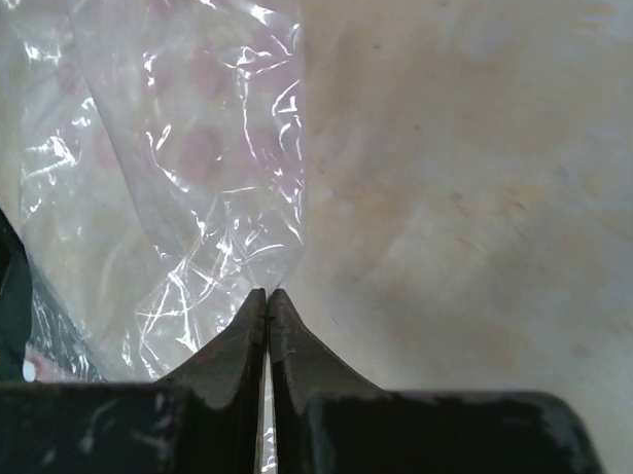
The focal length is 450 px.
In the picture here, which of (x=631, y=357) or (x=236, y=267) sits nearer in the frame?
(x=631, y=357)

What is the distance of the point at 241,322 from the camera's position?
0.365 feet

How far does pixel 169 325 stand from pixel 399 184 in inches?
5.52

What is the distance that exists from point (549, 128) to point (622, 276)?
49mm

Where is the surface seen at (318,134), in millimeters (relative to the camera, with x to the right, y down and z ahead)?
(0, -42, 183)

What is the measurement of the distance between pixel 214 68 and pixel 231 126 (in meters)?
0.031

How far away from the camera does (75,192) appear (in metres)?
0.269

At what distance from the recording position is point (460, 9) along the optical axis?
15.6 cm

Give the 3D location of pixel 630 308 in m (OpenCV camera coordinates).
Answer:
(0.090, 0.021, 0.135)

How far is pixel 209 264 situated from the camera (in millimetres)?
214

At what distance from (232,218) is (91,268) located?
4.57 inches

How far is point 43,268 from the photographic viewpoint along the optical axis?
0.288 m

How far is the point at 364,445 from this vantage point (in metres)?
0.031

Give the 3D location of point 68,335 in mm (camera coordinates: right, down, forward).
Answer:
(-159, 63, 272)

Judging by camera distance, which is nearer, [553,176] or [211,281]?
[553,176]

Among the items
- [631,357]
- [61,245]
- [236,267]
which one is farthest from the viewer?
[61,245]

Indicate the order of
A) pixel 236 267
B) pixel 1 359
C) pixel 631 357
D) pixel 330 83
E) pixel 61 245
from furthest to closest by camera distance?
pixel 1 359, pixel 61 245, pixel 236 267, pixel 330 83, pixel 631 357

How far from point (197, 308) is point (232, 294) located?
24 millimetres

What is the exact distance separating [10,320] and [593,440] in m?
0.348

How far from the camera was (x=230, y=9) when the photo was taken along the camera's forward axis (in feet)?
0.672

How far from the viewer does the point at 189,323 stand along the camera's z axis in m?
0.220

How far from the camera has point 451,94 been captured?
0.158 metres

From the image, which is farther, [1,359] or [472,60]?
[1,359]
